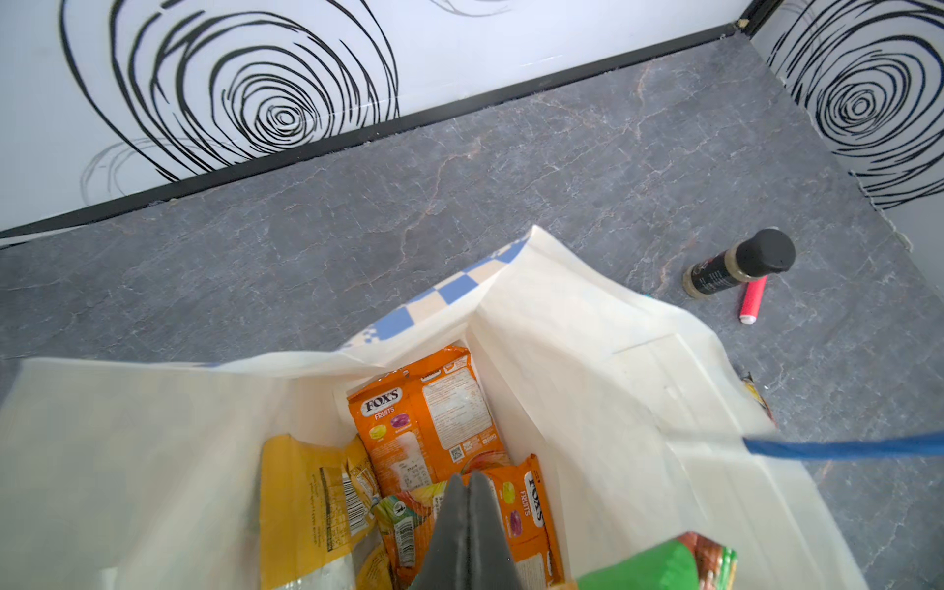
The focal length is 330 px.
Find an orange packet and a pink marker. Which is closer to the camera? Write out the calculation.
Orange packet: at (424, 423), depth ≈ 32.4 cm
Pink marker: at (752, 318), depth ≈ 39.2 cm
Comparison: 32.4 < 39.2
Closer: orange packet
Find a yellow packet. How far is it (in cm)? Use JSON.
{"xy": [322, 549], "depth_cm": 19.5}
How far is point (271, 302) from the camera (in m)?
0.37
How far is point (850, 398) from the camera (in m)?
0.39
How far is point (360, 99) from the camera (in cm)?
43.3
